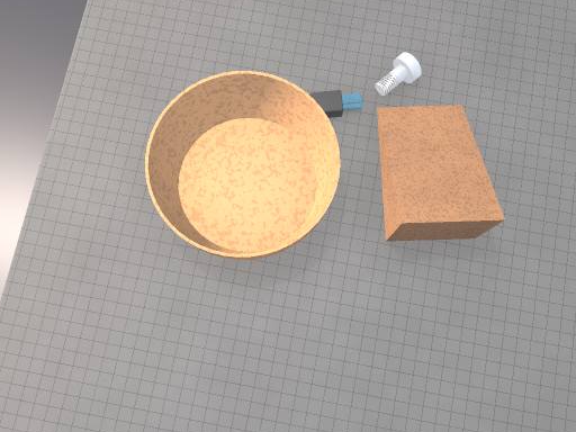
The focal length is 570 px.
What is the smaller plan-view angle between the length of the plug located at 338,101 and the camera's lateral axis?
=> 6°
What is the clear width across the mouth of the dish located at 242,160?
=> 12.9 centimetres
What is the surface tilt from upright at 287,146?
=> 90°
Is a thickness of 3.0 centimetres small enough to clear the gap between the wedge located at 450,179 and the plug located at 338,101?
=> No
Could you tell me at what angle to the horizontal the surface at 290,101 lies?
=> 81°
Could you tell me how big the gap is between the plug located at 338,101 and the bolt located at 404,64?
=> 1.3 centimetres
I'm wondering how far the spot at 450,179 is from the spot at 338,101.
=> 10.7 centimetres
